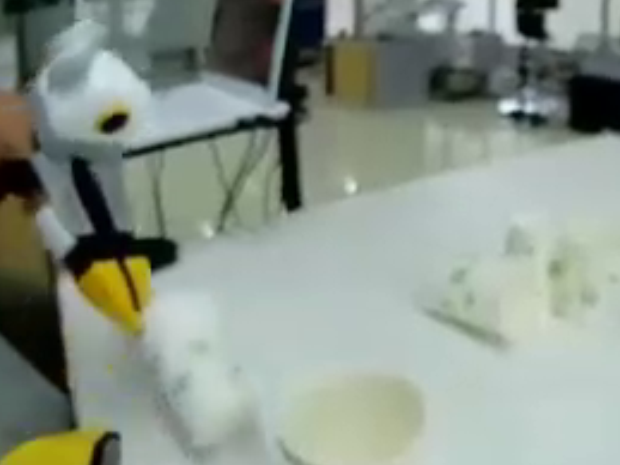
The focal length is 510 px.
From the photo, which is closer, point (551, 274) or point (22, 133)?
point (22, 133)

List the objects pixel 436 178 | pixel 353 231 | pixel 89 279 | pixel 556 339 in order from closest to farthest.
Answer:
pixel 89 279, pixel 556 339, pixel 353 231, pixel 436 178

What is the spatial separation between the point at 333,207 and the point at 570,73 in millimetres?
4858

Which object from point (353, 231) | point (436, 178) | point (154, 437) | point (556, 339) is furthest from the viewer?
point (436, 178)

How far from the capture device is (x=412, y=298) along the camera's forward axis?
1.638ft

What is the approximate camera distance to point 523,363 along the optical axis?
1.266ft

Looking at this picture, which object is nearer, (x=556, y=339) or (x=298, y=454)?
(x=298, y=454)

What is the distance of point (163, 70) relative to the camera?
5.48 meters

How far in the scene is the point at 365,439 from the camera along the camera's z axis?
23.6 centimetres

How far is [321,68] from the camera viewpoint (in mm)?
5575

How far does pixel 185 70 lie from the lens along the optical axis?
553.6cm

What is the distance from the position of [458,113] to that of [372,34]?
1.29 meters

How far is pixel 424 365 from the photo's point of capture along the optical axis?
401 millimetres

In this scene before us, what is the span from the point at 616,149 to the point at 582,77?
3.75m

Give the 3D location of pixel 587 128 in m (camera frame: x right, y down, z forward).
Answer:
(2.464, -0.945, 4.003)

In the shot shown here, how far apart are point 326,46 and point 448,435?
5.50 meters

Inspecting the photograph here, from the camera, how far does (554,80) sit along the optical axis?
15.329ft

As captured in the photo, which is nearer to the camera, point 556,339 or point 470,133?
point 556,339

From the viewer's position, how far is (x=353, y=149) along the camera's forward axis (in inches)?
159.48

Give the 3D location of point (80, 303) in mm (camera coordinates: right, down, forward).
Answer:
(-264, 79, 534)

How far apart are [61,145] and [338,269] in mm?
339

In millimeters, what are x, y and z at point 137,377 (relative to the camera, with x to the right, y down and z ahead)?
(-153, 124, 412)

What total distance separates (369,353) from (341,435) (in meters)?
0.19
